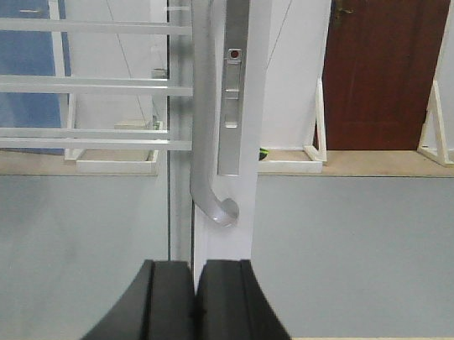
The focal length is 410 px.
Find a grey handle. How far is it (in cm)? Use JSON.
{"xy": [223, 211], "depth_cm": 49.4}
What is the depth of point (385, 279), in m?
1.71
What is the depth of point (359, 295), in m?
1.60
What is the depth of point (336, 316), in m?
1.48
